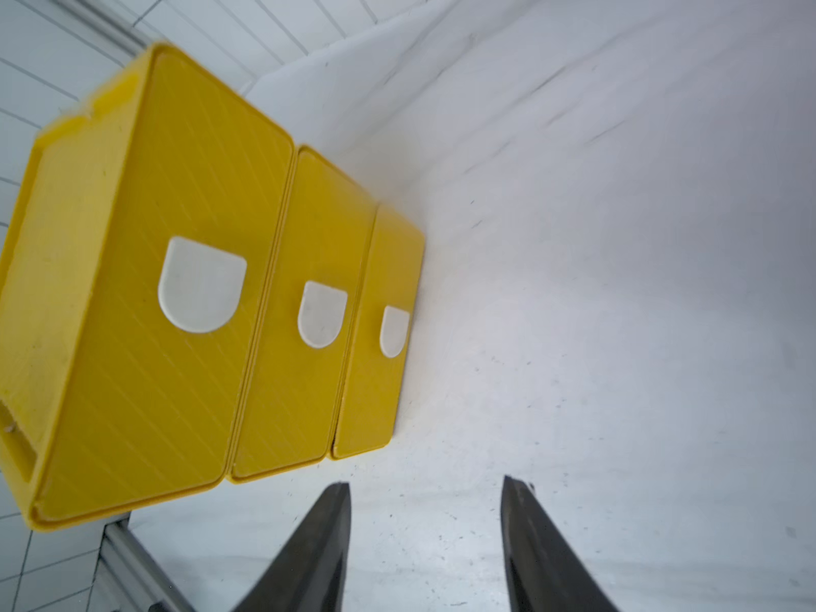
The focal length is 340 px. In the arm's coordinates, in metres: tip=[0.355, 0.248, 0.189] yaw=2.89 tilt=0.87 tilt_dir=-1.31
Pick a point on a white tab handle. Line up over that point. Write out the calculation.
White tab handle: pixel (203, 283)
Where the gripper would land: (555, 445)
Offset right in the picture ≈ -0.117 m
Offset up in the picture ≈ 0.076 m
Picture right, in the arm's axes = (cos(yaw), sin(yaw)) = (cos(2.89), sin(2.89)) = (-0.969, 0.249)
Picture up, in the arm's axes = (-sin(yaw), cos(yaw)) = (-0.249, -0.969)
Move = offset right × picture right + offset up × picture up = -0.117 × (-0.969, 0.249) + 0.076 × (-0.249, -0.969) = (0.094, -0.103) m
New position = tip + move = (0.355, 0.248) + (0.094, -0.103) = (0.449, 0.145) m
Length of the move = √(0.094² + (-0.103)²) = 0.139 m
Lined up before moving (within 0.02 m)? 0.139 ≥ 0.02, so no
